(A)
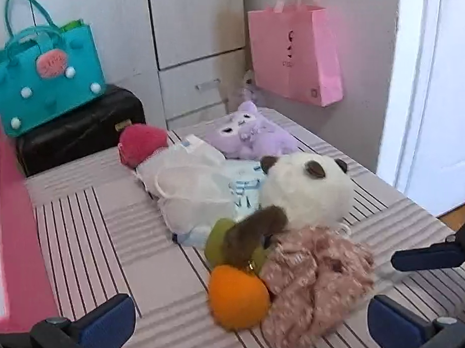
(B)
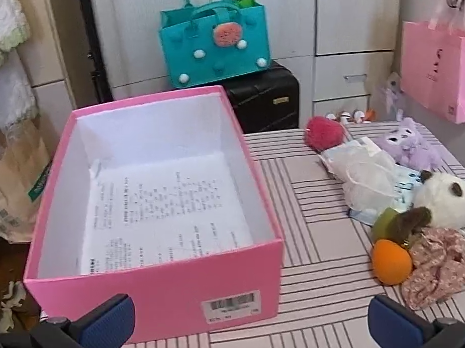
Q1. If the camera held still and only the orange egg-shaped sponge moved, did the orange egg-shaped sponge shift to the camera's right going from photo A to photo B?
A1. yes

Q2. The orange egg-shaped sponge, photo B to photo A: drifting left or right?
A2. left

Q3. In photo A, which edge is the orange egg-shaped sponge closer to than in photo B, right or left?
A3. left

